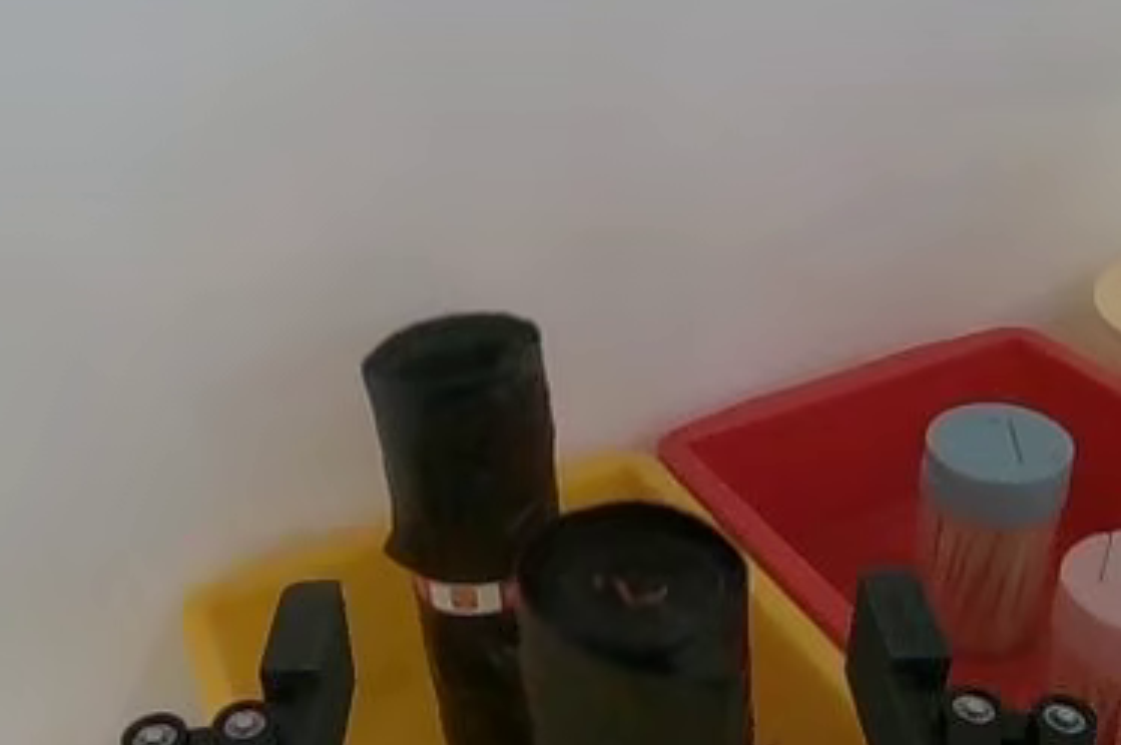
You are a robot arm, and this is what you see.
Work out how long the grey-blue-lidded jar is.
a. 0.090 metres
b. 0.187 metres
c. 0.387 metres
a
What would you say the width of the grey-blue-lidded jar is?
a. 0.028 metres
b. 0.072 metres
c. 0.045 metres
c
